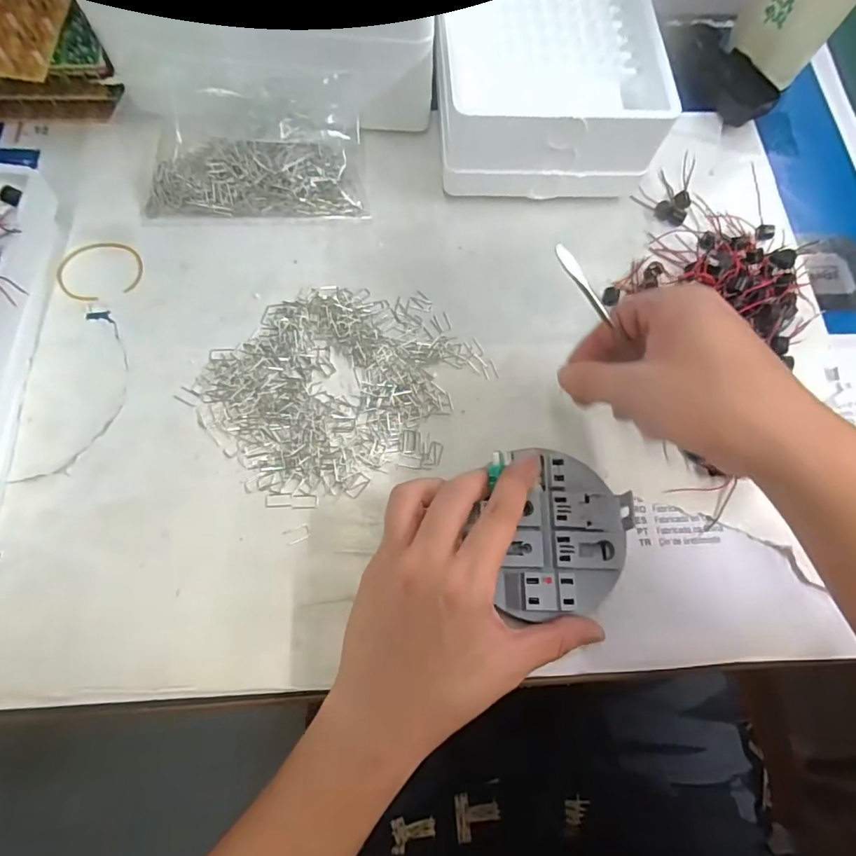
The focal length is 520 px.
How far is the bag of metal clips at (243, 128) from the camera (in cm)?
39.5
